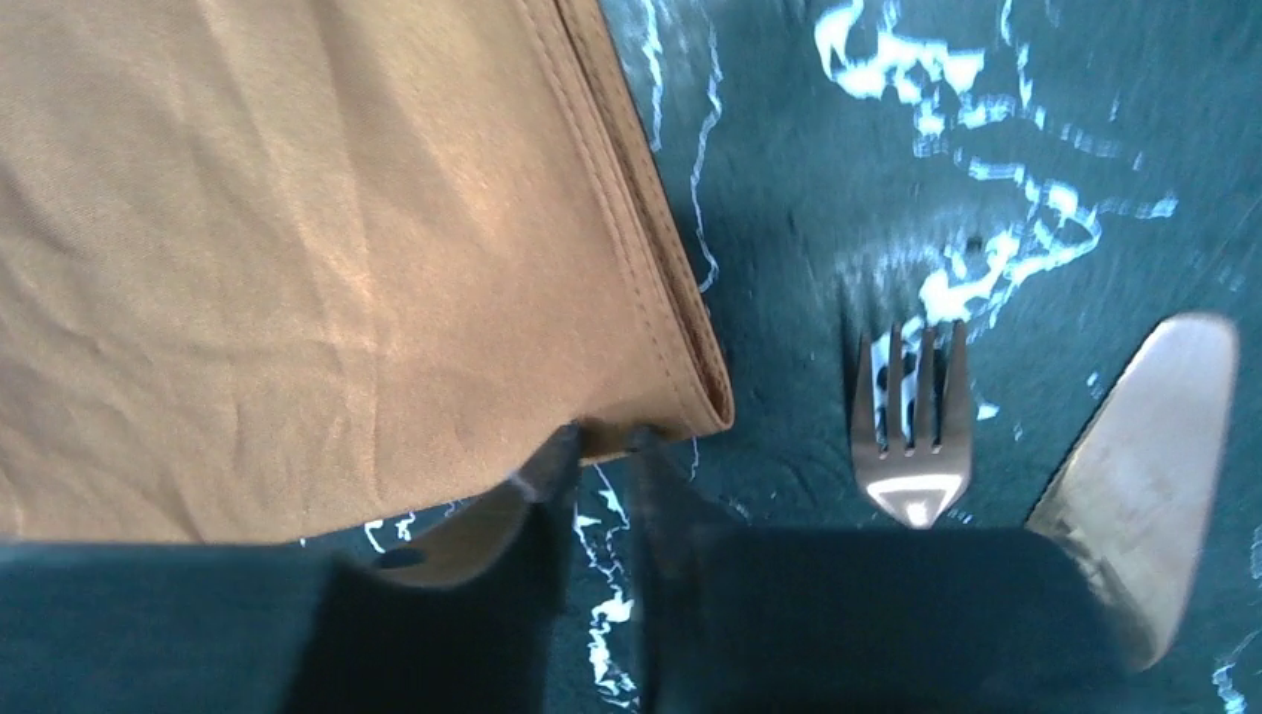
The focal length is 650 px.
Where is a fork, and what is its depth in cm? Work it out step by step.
Pixel: (913, 472)
Endpoints: (851, 433), (971, 422)
Size in the image = √((971 − 851)² + (433 − 422)²) = 121 px
True size ≈ 2.7 cm
Depth = focal length × true size / size in the image = 650 × 2.7 / 121 = 14.5 cm
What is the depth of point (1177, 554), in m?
0.155
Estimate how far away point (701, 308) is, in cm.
14.7
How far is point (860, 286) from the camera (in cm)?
14.2
